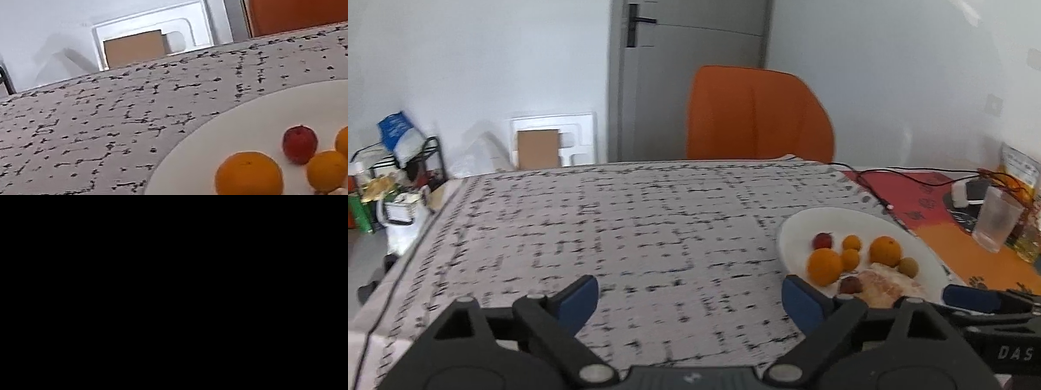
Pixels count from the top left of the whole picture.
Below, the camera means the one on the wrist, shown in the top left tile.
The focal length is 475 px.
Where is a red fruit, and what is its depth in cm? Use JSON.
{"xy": [299, 142], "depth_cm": 30.4}
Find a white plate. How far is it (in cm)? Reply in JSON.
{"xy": [182, 185], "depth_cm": 28.1}
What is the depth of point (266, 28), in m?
0.720
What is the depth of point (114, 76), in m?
0.576
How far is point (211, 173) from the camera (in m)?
0.298
